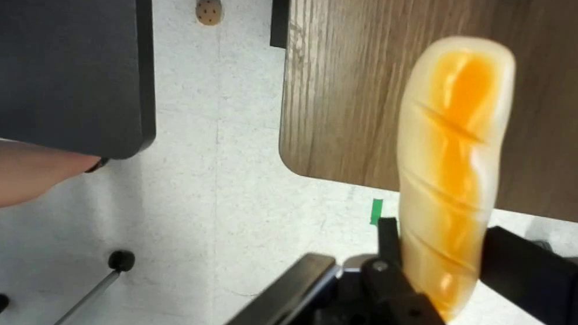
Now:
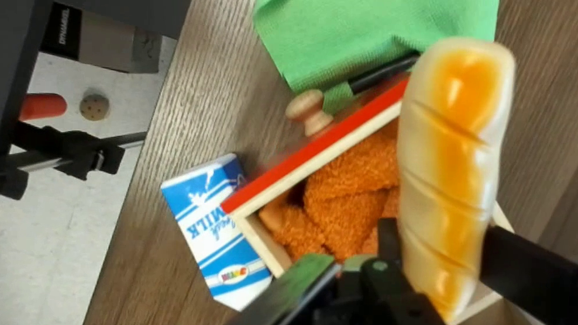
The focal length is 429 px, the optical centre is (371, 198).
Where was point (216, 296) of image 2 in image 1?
out of view
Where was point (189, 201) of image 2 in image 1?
out of view
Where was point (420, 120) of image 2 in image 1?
moved
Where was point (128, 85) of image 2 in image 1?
out of view
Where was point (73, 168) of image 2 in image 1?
out of view
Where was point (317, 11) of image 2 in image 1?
out of view
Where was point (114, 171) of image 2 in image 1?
out of view
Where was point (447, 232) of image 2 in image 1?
moved
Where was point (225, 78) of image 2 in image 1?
out of view
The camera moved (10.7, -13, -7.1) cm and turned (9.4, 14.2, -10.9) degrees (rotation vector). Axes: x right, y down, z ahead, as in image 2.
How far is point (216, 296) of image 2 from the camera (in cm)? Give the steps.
Match in image 1: out of view, so can't triangulate
Depth ≈ 26.5 cm
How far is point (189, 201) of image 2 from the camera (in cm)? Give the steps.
Match in image 1: out of view, so can't triangulate
Depth ≈ 24.8 cm
